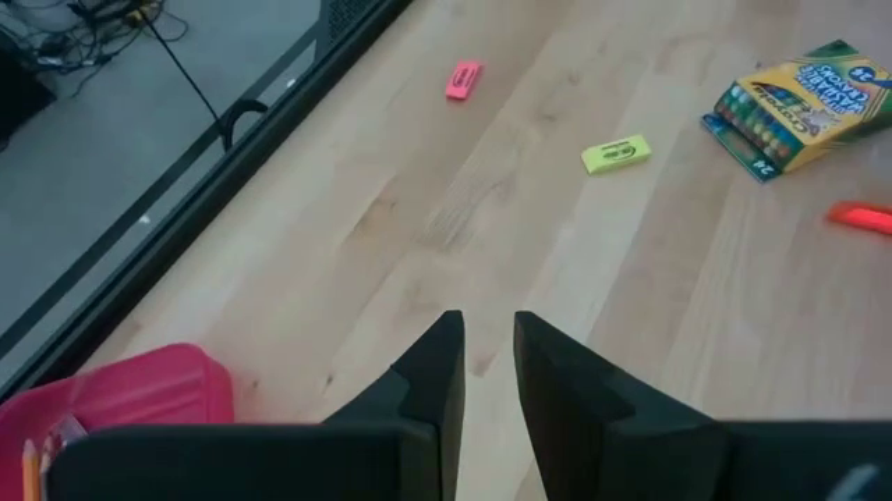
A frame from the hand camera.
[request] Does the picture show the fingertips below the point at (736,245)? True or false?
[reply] True.
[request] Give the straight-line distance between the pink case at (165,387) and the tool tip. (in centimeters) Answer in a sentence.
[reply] The distance separating the pink case at (165,387) from the fingertips is 27.3 cm.
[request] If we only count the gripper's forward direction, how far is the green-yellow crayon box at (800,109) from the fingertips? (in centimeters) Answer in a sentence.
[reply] Looking down the gripper's axis, the fingertips are behind the green-yellow crayon box at (800,109) by 23.8 cm.
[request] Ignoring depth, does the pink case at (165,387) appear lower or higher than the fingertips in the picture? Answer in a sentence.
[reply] The pink case at (165,387) is lower in the picture.
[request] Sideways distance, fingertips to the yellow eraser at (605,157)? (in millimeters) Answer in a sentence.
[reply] Taken left-right from the claw, the yellow eraser at (605,157) is located 108 mm to the right.
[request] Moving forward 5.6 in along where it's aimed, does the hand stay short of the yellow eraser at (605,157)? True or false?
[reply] true
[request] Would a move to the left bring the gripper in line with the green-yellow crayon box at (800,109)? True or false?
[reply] false
